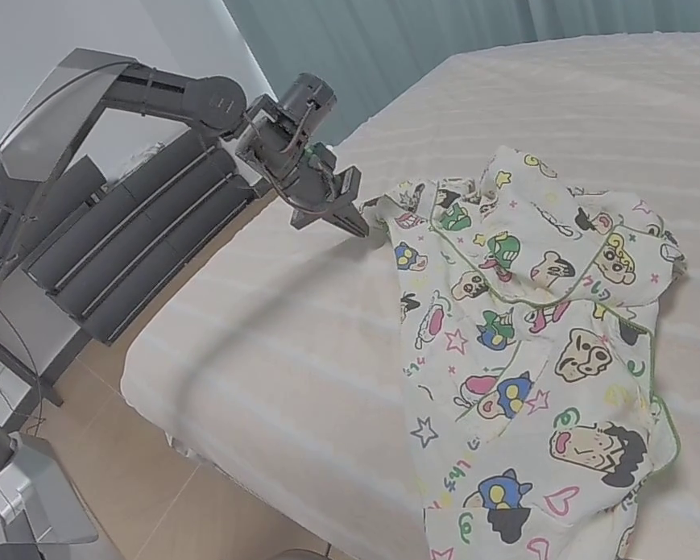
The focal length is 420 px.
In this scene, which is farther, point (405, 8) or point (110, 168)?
point (110, 168)

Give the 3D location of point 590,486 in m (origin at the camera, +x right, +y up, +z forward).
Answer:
(0.133, -0.111, 0.188)

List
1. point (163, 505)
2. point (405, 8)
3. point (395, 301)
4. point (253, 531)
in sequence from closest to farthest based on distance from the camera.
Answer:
point (395, 301), point (253, 531), point (163, 505), point (405, 8)

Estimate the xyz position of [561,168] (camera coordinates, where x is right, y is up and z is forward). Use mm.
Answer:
(297, 171, 557)

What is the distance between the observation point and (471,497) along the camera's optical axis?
255 millimetres

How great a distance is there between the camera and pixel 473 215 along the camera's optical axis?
1.666ft

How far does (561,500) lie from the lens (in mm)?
195

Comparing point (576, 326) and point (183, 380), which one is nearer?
point (576, 326)

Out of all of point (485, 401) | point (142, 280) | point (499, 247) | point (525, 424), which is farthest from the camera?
point (142, 280)

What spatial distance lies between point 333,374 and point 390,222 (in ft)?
0.80

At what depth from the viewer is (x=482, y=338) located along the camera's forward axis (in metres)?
0.37

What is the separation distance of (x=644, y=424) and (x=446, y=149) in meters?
0.65

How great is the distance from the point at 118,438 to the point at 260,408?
1275mm

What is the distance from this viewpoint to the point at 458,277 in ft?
1.41

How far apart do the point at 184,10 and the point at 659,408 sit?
2.71m

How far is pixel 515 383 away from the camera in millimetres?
307

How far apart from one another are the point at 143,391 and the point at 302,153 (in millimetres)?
455

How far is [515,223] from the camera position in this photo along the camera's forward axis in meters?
0.40

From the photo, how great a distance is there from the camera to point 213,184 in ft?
7.74

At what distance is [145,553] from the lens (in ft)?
2.96

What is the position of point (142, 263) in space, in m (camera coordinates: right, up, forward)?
(-1.083, 0.116, 2.113)

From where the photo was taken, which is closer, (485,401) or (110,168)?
(485,401)

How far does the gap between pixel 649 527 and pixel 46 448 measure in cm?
64.5
